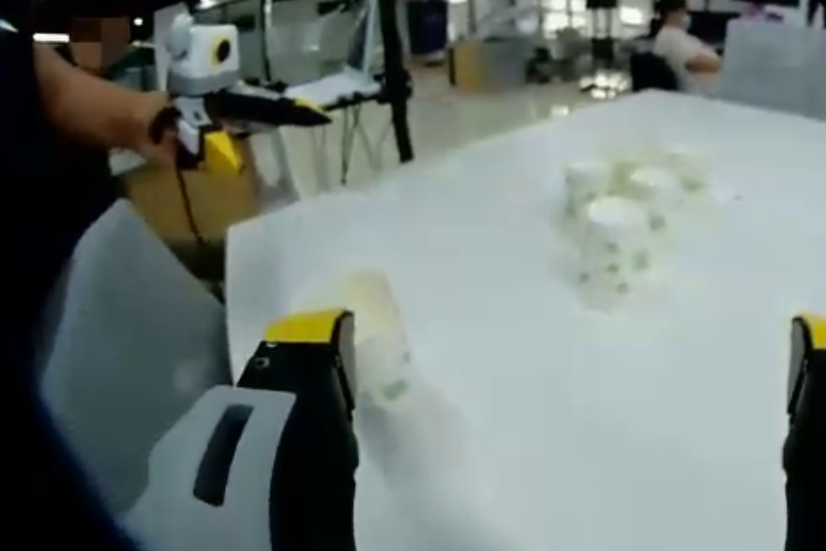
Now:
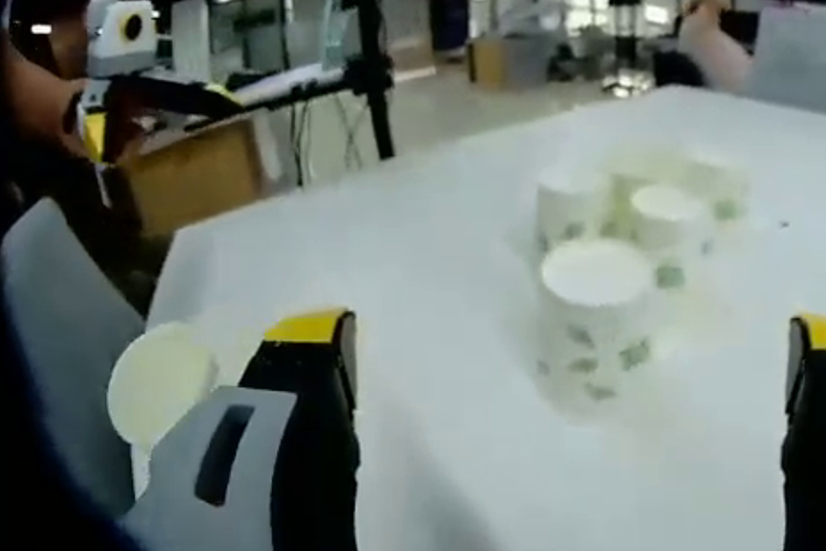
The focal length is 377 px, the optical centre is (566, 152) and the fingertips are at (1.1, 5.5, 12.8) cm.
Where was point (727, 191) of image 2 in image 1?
[701, 187]
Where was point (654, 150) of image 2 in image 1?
[635, 150]
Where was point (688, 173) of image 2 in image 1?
[666, 171]
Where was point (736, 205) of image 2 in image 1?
[709, 200]
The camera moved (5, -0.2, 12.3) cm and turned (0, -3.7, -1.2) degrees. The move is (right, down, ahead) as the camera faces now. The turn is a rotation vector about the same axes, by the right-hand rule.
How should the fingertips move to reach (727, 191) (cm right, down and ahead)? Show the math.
Same point in image 1: (701, 187)
Lens distortion: too large to triangulate
Estimated depth: about 27.4 cm
Right of the camera: about 12.5 cm
Down from the camera: about 3.0 cm
Offset = (right, down, depth) - fingertips = (12.5, 3.0, 27.4) - (1.1, 5.5, 12.8) = (11.4, -2.5, 14.6) cm
Would closing now pinch that exact spot? no
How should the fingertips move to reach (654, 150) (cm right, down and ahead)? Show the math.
Same point in image 1: (635, 150)
Lens distortion: small
Without the rotation = (635, 150) rotated by (0, 3.7, 1.2) degrees = (661, 152)
Shift in x = 661 - 654 = 7 px, too small to triangulate
Estimated depth: about 31.4 cm
Right of the camera: about 7.5 cm
Down from the camera: about -0.2 cm
Offset = (right, down, depth) - fingertips = (7.5, -0.2, 31.4) - (1.1, 5.5, 12.8) = (6.4, -5.7, 18.6) cm
Would closing now pinch that exact spot? no
